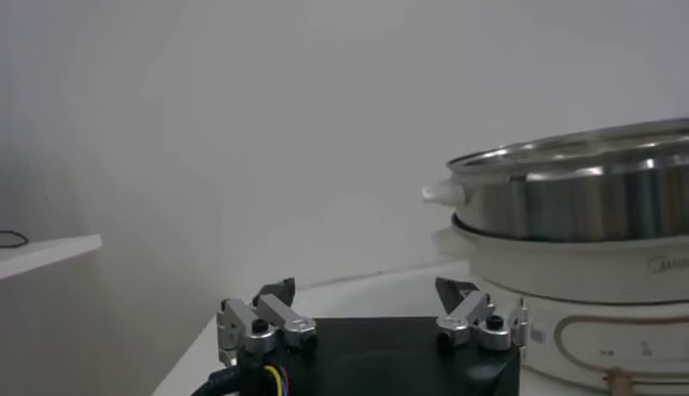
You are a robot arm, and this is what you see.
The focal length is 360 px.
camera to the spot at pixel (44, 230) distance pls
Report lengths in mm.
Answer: 732 millimeters
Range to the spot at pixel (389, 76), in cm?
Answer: 67.8 centimeters
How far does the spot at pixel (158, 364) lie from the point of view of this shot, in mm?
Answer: 772 millimeters
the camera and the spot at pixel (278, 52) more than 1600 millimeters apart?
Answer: nope
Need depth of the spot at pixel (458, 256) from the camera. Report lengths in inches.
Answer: 15.9 inches
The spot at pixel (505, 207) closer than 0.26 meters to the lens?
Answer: nope
